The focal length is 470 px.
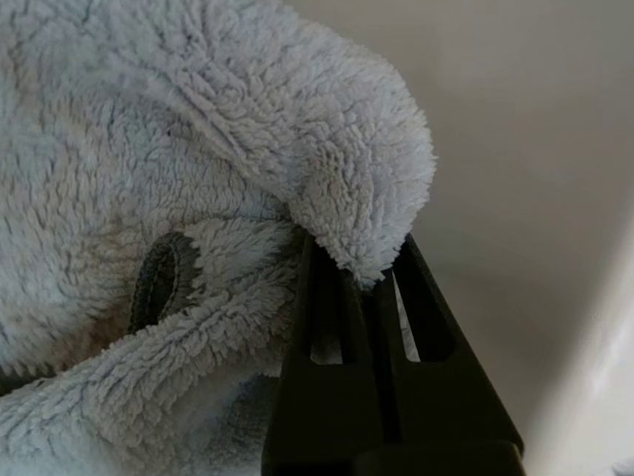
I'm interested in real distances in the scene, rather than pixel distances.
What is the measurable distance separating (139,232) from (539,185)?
0.385 ft

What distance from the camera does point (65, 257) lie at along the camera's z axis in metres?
0.129

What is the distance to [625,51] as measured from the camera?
134 mm

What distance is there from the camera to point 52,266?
0.129 m

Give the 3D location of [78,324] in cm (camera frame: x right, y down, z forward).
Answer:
(-6.8, 2.5, 13.5)

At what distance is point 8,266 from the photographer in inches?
4.94

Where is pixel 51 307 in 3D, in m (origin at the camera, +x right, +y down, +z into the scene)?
(-0.074, 0.019, 0.132)

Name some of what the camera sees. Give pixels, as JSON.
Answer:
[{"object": "towel", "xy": [144, 187]}]

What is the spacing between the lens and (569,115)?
13.8 cm

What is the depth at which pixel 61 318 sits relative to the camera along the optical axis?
0.439ft

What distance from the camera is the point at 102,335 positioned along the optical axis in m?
0.136

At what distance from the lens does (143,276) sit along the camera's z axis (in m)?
0.128
